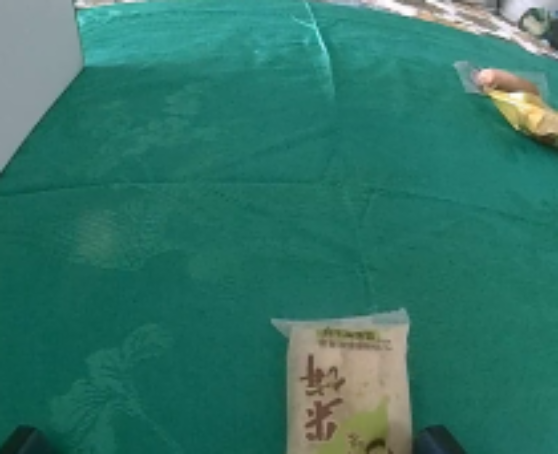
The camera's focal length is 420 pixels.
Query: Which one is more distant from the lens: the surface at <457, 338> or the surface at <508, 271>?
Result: surface at <508, 271>
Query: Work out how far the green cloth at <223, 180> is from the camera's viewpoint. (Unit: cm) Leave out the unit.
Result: 18
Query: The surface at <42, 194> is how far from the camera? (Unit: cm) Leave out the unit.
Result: 17
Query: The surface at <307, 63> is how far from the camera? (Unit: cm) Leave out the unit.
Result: 29
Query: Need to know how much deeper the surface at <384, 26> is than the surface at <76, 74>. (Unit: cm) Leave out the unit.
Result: 14
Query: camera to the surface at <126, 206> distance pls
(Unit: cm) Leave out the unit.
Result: 17
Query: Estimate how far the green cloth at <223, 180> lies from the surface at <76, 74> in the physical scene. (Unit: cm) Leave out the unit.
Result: 17
